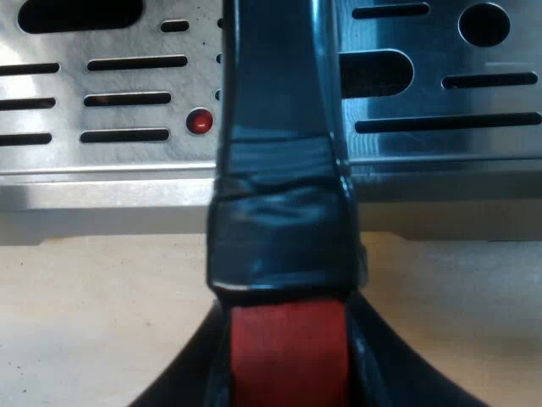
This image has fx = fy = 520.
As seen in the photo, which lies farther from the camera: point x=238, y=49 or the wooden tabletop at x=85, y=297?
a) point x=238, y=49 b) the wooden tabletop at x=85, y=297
b) the wooden tabletop at x=85, y=297
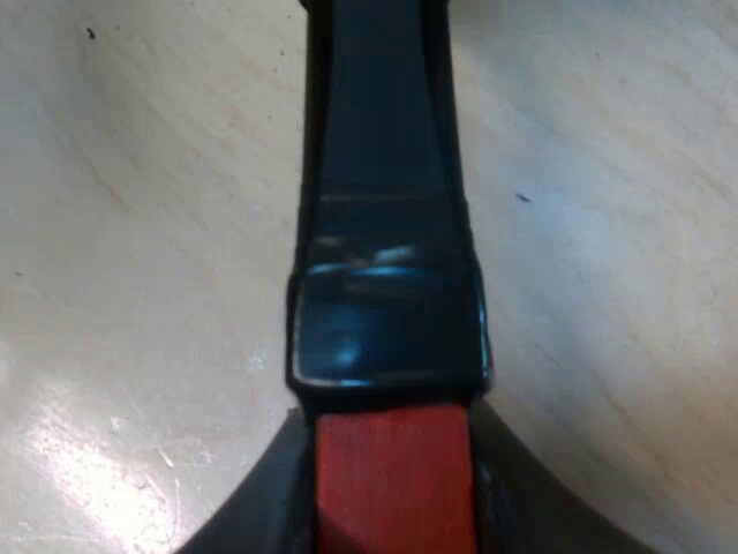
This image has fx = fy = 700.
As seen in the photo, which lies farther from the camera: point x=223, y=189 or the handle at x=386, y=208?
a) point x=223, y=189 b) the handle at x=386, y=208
a) point x=223, y=189
